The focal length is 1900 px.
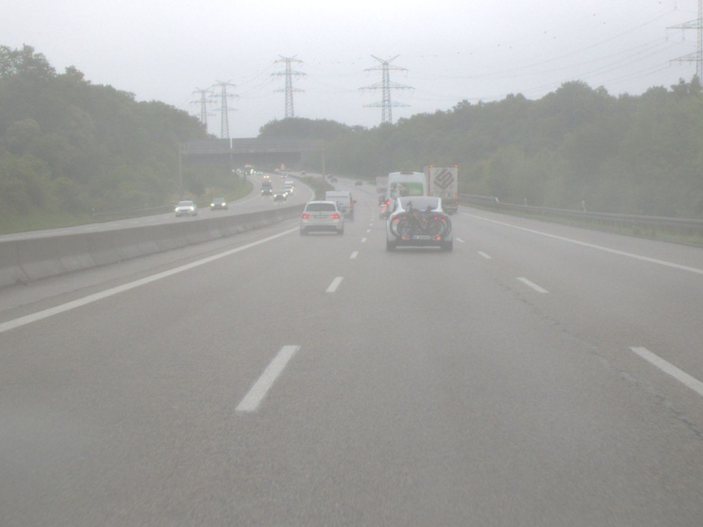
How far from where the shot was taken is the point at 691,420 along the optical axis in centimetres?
1337

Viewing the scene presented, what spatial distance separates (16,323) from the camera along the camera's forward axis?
2341 cm

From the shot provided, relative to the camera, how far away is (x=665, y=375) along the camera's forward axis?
16211 mm

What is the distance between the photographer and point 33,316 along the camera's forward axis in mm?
24434

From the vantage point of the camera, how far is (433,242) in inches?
2054

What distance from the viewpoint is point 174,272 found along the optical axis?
3756cm

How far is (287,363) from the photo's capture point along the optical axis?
57.4 feet
